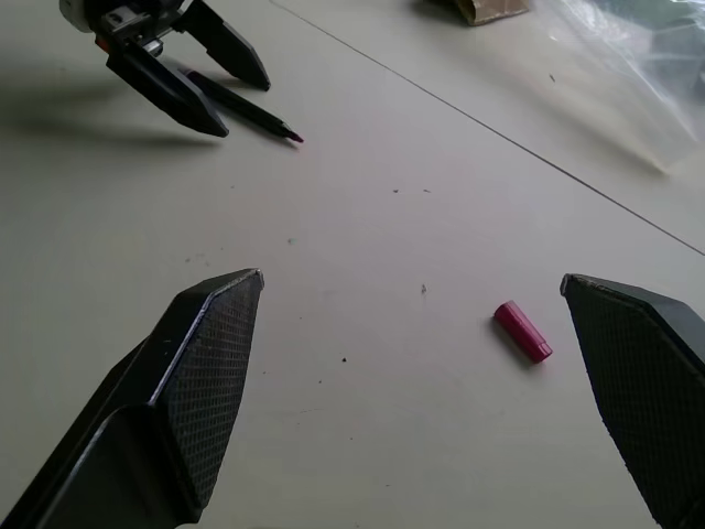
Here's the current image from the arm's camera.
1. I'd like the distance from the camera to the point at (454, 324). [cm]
21.5
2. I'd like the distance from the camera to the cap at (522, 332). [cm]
21.1
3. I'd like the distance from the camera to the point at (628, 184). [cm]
31.4
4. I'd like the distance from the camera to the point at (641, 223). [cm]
28.8
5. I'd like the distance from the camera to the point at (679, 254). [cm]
27.1
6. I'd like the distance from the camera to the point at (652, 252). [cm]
26.9
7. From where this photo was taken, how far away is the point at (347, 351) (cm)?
19.8
